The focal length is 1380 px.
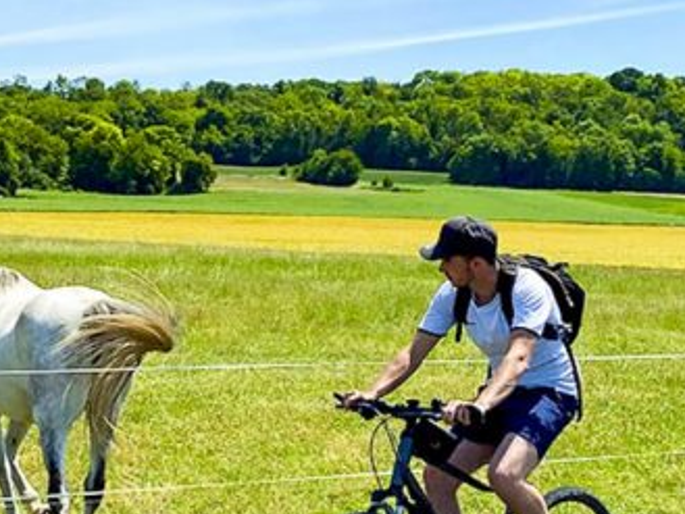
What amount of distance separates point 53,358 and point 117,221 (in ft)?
201

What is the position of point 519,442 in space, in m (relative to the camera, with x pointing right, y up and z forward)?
(0.76, -0.81, 6.07)

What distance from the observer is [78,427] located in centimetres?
1328

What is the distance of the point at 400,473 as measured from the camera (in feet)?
19.2

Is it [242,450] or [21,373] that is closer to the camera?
[21,373]

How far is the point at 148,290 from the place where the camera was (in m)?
8.60

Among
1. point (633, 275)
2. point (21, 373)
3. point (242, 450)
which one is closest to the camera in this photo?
point (21, 373)

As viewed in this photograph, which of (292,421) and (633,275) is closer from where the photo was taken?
(292,421)

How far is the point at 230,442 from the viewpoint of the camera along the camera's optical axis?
43.3 feet

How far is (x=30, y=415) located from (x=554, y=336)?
11.8 ft

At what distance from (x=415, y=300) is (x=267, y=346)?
9501 millimetres

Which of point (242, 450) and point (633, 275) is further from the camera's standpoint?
point (633, 275)

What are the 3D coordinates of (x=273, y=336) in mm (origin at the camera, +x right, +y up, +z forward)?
(-1236, -1408, 24371)

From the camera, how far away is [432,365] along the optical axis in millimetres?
19944

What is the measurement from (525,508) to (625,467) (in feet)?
21.8

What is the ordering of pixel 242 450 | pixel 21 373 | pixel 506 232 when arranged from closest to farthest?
pixel 21 373 < pixel 242 450 < pixel 506 232

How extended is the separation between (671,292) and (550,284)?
31.4 metres

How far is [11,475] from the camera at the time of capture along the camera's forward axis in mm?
8824

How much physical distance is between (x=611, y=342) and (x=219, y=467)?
1450 cm

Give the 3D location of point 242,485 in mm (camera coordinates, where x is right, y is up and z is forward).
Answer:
(-762, -1735, 10369)

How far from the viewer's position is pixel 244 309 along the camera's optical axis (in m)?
28.4

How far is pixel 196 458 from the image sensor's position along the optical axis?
12.4 metres

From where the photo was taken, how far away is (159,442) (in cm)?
1307
